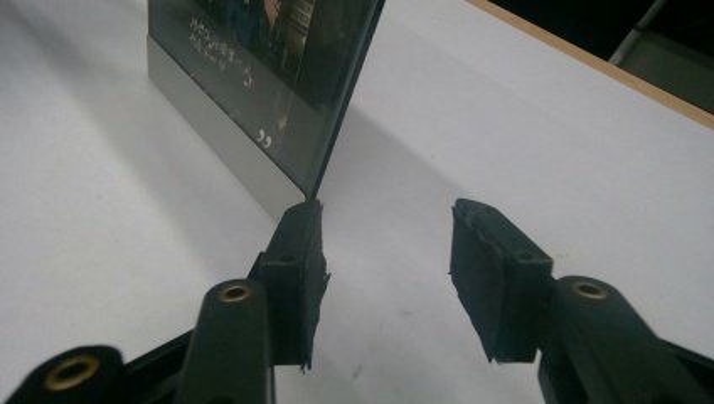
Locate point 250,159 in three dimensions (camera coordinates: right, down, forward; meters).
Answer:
(-0.052, -0.021, 0.180)

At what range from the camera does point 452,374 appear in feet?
0.49

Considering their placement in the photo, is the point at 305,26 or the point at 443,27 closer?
the point at 305,26

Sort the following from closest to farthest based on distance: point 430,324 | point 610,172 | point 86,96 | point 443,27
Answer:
point 430,324, point 86,96, point 610,172, point 443,27

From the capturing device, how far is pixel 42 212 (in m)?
0.16

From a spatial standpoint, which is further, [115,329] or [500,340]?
[115,329]

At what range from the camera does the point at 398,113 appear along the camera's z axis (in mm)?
257

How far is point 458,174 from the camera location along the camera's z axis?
0.23m

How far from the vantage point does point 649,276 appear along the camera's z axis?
0.665 feet

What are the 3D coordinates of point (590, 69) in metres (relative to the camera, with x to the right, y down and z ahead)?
(0.230, -0.130, 0.358)

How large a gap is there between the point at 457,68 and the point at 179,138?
229 millimetres

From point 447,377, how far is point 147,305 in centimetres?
12.4

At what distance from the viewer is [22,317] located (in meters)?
0.14

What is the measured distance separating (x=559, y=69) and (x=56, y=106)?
15.56 inches

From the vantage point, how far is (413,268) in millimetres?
179

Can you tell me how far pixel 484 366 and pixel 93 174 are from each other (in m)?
0.20

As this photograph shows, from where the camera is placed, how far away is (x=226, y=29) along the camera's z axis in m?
0.17

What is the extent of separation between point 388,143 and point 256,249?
11.0 centimetres

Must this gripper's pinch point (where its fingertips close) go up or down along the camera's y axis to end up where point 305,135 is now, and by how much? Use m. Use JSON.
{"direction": "up", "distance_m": 0.034}

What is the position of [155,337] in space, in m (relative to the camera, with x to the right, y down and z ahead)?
(-0.076, 0.052, 0.138)

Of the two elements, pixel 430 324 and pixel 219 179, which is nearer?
pixel 430 324

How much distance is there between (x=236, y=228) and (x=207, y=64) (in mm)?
85

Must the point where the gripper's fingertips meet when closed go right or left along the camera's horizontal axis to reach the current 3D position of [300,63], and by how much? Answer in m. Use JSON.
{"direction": "left", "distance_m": 0.030}

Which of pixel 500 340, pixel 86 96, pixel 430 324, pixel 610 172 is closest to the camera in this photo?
pixel 500 340

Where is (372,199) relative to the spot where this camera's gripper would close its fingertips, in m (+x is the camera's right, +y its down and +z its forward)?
(0.000, -0.008, 0.090)

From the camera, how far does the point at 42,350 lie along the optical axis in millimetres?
129

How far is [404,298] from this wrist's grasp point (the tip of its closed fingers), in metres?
0.07
